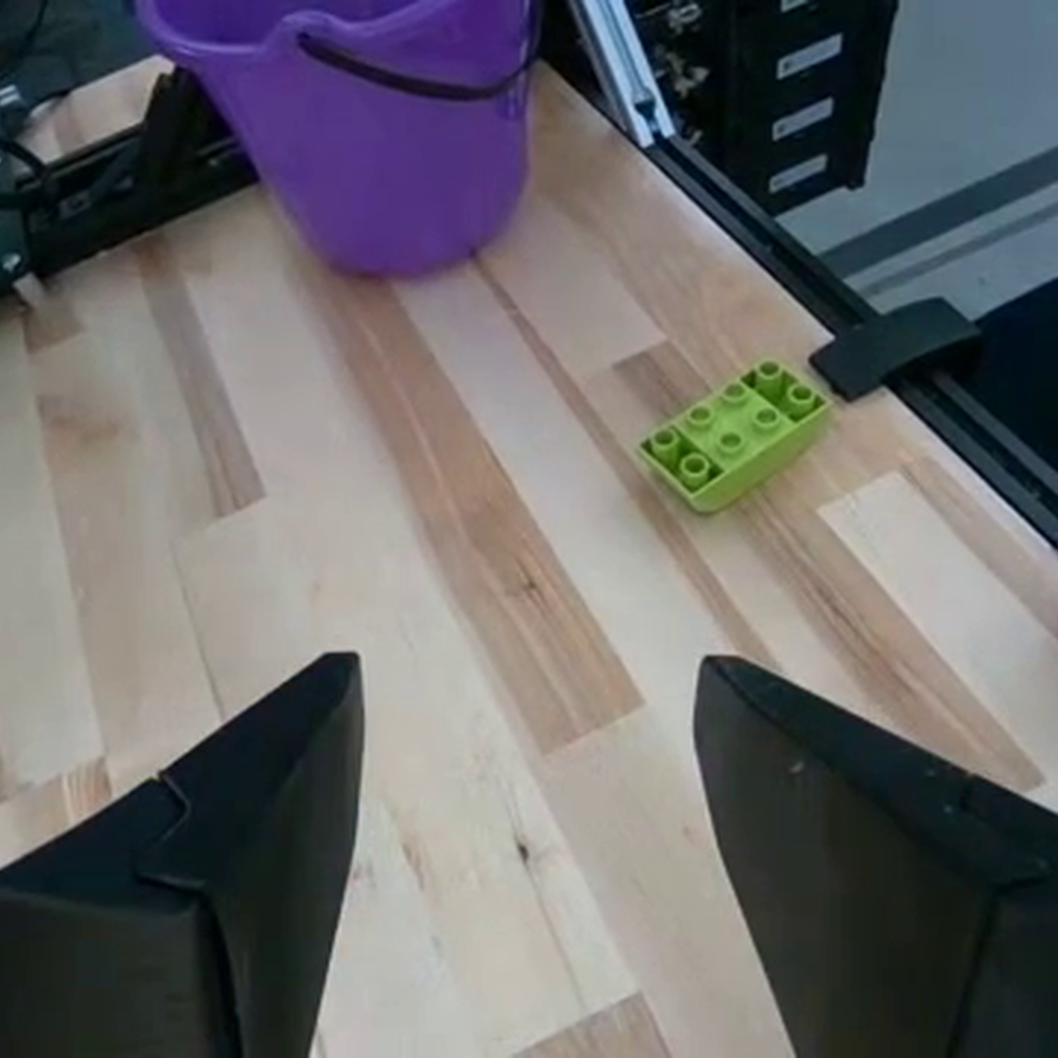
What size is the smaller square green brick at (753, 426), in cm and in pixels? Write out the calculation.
Actual size ≈ 6.3 cm
Endpoints: (667, 484), (811, 388)
Apparent size = sqrt((811 - 667)^2 + (484 - 388)^2) = 173 px
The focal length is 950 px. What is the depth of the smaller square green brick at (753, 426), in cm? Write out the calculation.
Distance = focal length * actual size / apparent size = 950 * 6.3 / 173 = 34.6 cm
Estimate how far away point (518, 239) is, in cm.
45.2
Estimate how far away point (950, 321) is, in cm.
36.0
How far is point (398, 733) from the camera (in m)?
0.322
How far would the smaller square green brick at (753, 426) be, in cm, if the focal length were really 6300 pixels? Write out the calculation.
Distance = focal length * actual size / apparent size = 6300 * 6.3 / 173 = 229.4 cm
